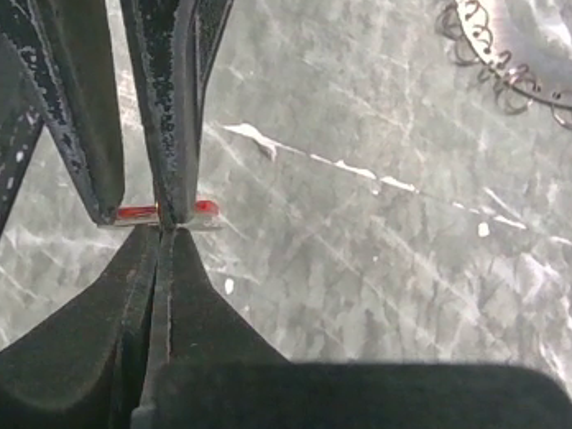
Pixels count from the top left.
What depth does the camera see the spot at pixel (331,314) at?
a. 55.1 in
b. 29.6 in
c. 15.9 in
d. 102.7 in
c

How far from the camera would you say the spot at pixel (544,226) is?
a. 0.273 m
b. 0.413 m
b

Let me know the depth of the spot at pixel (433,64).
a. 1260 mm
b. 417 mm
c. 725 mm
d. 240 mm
b

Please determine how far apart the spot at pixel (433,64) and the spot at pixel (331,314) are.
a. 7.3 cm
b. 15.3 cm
b

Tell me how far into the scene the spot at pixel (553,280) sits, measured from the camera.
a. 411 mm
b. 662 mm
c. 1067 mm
a

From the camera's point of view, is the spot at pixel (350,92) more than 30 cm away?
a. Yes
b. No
a

